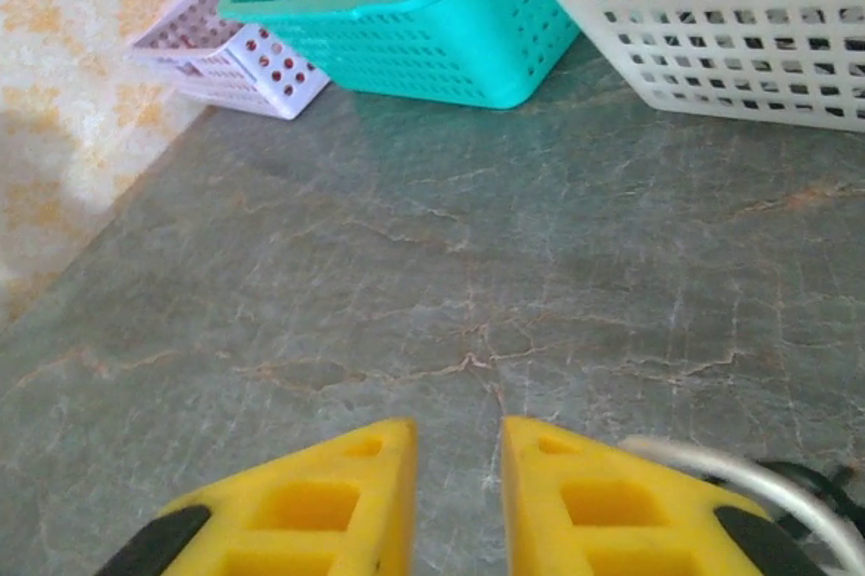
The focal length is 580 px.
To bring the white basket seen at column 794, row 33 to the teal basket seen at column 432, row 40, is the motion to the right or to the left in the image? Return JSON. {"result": "left"}
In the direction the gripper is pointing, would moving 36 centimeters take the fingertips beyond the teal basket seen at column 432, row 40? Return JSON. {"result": true}
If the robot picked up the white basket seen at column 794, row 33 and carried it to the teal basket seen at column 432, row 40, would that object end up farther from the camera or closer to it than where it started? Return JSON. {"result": "farther"}
